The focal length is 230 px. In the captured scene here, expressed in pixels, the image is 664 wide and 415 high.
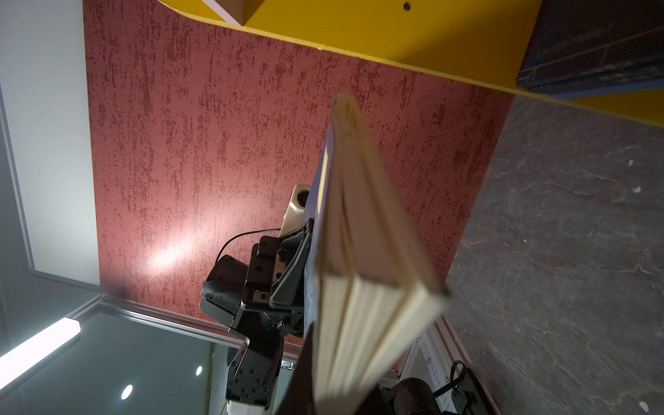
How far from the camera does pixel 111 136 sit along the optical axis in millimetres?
592

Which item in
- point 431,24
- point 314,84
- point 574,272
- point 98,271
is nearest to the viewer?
point 431,24

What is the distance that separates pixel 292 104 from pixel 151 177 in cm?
41.3

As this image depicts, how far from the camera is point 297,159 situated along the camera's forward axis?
565mm

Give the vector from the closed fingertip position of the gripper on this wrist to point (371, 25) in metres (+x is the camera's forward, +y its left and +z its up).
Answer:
(0.091, -0.035, 0.181)

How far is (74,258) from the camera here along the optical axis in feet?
2.35

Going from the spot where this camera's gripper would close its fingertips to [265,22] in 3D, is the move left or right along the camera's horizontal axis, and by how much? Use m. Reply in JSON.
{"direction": "left", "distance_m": 0.050}

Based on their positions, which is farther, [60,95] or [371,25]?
[60,95]

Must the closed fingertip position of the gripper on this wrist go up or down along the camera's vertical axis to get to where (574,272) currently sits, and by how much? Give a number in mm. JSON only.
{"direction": "down", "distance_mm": 28}

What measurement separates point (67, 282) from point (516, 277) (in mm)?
1189

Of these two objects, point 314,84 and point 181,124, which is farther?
point 181,124

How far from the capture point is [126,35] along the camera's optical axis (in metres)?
0.53

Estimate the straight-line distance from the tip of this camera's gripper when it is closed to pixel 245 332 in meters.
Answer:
0.25

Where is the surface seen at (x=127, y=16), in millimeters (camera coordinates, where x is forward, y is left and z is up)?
(521, 447, 386)

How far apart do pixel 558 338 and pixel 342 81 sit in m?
0.53

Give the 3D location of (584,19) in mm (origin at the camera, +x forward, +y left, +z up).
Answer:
(135, -148, 98)

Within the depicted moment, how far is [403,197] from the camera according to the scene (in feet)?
1.85

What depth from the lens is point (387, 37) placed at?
187 mm

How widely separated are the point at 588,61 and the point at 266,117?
20.45 inches

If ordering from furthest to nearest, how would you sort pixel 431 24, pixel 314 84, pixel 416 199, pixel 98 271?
1. pixel 98 271
2. pixel 416 199
3. pixel 314 84
4. pixel 431 24

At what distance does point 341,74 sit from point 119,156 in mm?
595

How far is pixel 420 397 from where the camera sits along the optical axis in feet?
1.06

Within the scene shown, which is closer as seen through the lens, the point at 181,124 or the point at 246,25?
the point at 246,25

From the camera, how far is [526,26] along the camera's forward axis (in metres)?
0.18

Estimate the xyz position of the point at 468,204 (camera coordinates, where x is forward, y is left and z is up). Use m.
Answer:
(0.558, -0.336, -0.006)

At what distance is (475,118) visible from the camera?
512 millimetres

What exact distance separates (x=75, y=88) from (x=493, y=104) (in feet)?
3.24
